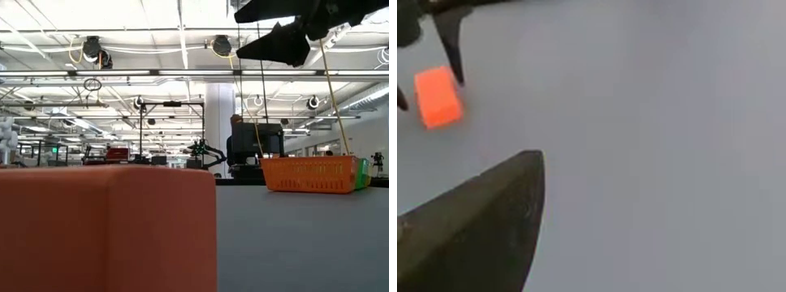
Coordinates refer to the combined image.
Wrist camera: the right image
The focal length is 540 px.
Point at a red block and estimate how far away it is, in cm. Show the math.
Position in the image: (435, 96)
Edge pixels: (418, 103), (458, 91)
Span in the image = sqrt((458 - 418)^2 + (103 - 91)^2) = 42 px
Actual span: about 3.1 cm
Depth = focal length * actual span / span in the image = 540 * 3.1 / 42 = 39.9 cm
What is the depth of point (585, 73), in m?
0.45
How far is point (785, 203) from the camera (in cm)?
33.2
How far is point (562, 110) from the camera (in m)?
0.42
